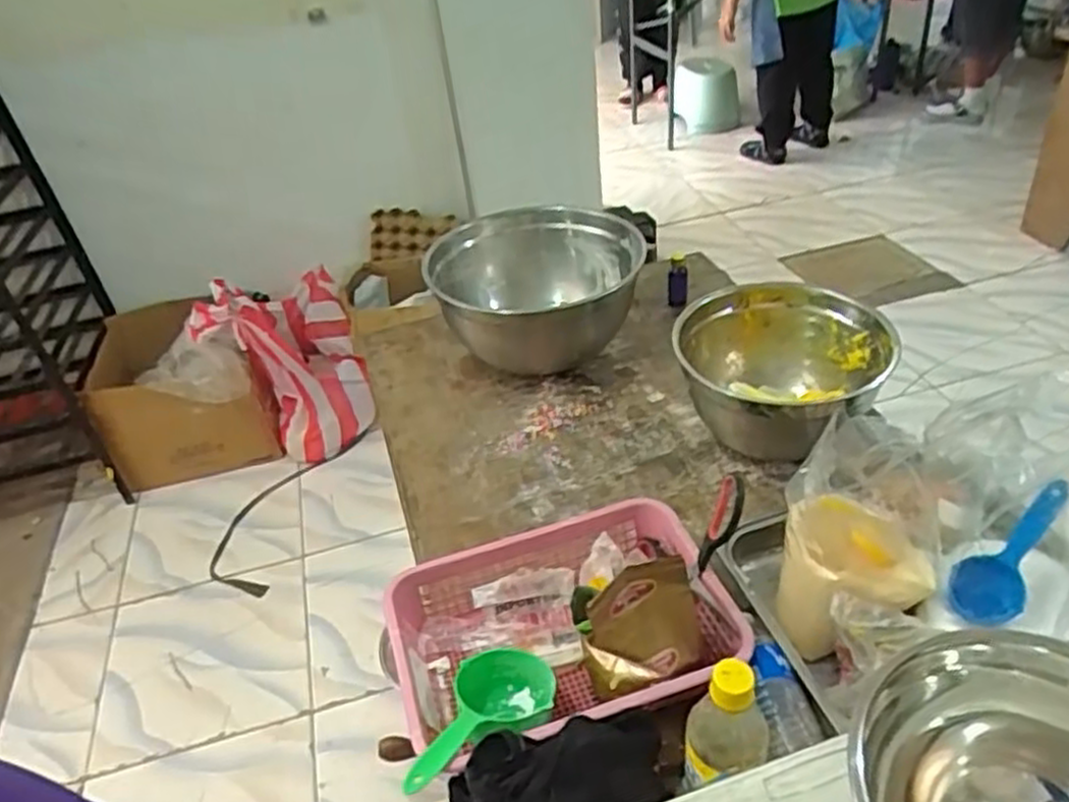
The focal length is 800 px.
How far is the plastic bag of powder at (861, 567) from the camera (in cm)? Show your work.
Edges: (785, 632), (926, 552)
Physical size ≈ 15.6 cm
Apparent size = √((926 - 785)² + (632 - 552)²) = 162 px
Depth = focal length × physical size / apparent size = 800 × 15.6 / 162 = 77.0 cm
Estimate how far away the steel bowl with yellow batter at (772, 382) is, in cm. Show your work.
Edges: (674, 355), (901, 355)
Physical size ≈ 28.2 cm
Apparent size = 901 - 674 = 227 px
Depth = focal length × physical size / apparent size = 800 × 28.2 / 227 = 99.4 cm
